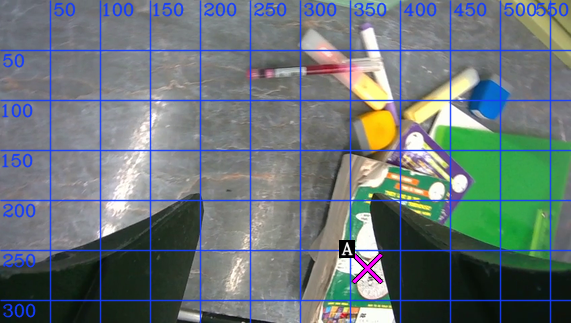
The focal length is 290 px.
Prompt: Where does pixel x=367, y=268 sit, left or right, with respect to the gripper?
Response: right

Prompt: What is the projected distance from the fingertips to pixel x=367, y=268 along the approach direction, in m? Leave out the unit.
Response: 0.030

